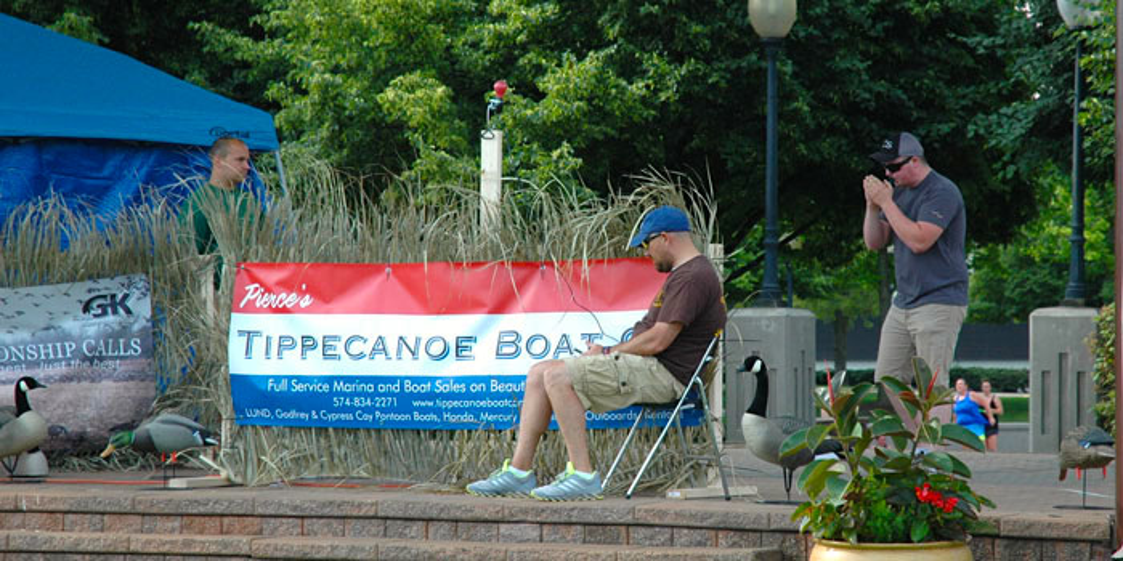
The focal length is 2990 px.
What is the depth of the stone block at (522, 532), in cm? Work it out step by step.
Opposite edges: (499, 532), (540, 532)
Physical size ~ 19.5 cm
Apparent size = 540 - 499 = 41 px
Depth = focal length * physical size / apparent size = 2990 * 19.5 / 41 = 1422.1 cm
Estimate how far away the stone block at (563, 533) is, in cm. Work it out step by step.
Opposite edges: (542, 533), (584, 534)
Physical size ~ 19.5 cm
Apparent size = sqrt((584 - 542)**2 + (534 - 533)**2) = 42 px
Depth = focal length * physical size / apparent size = 2990 * 19.5 / 42 = 1388.2 cm
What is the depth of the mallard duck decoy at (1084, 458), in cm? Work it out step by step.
Opposite edges: (1085, 425), (1085, 508)
Physical size ~ 39.4 cm
Apparent size = 508 - 425 = 83 px
Depth = focal length * physical size / apparent size = 2990 * 39.4 / 83 = 1419.3 cm
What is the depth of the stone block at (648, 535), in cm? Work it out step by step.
Opposite edges: (630, 535), (672, 537)
Physical size ~ 19.4 cm
Apparent size = sqrt((672 - 630)**2 + (537 - 535)**2) = 42 px
Depth = focal length * physical size / apparent size = 2990 * 19.4 / 42 = 1381.1 cm
